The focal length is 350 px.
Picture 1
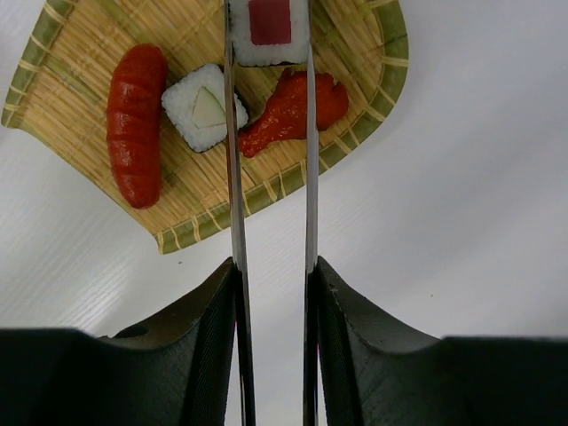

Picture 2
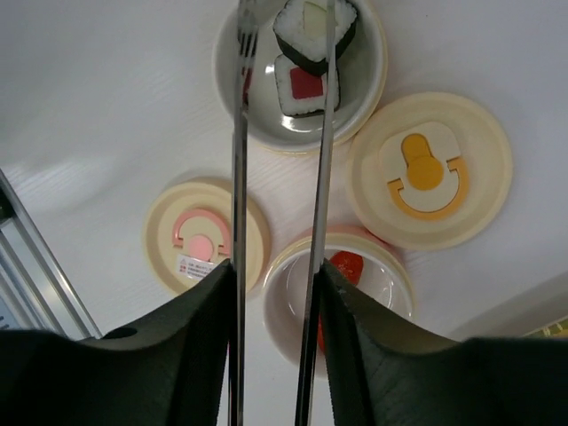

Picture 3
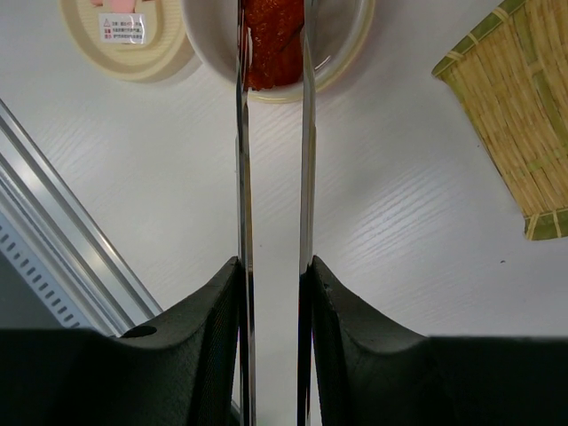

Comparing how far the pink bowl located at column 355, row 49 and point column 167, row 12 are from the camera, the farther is point column 167, row 12.
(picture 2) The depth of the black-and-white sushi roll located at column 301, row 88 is 235 millimetres.
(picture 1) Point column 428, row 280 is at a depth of 306 millimetres.
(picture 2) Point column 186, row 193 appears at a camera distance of 298 millimetres.
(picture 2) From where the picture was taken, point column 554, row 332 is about 241 millimetres away.
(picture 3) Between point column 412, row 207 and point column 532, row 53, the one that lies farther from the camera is point column 412, row 207.
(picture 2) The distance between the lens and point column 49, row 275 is 368 millimetres.
